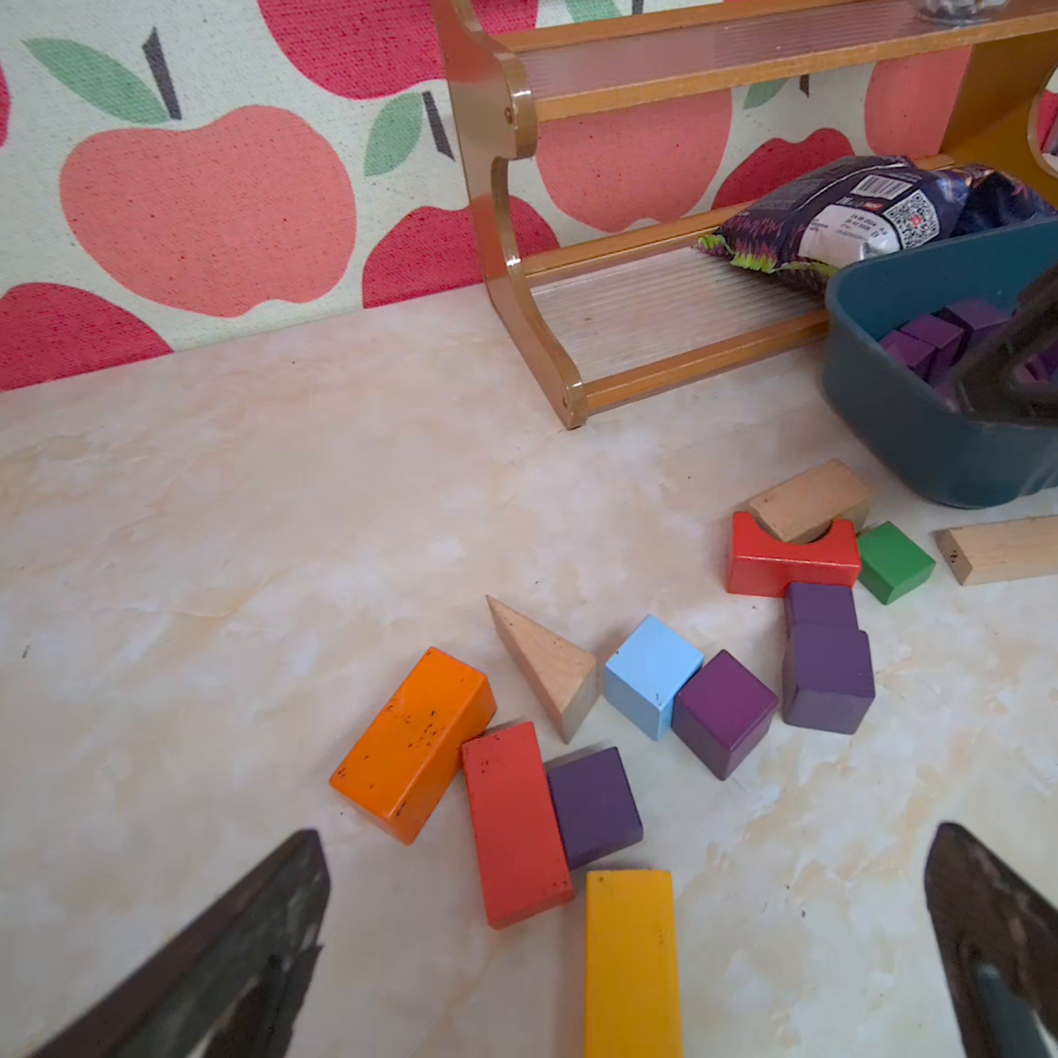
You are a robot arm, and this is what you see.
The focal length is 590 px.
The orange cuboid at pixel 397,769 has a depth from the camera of 21.5 centimetres.
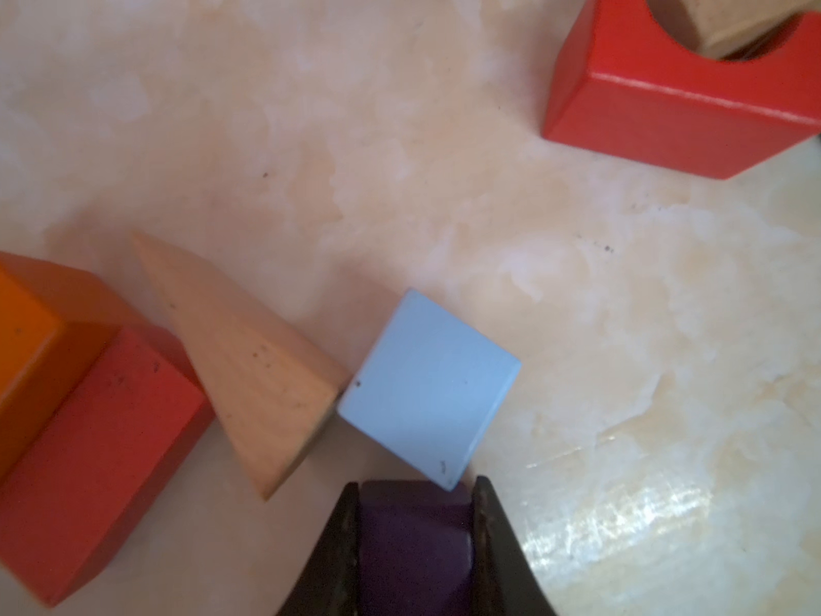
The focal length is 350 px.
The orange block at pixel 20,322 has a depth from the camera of 7.7 centimetres.
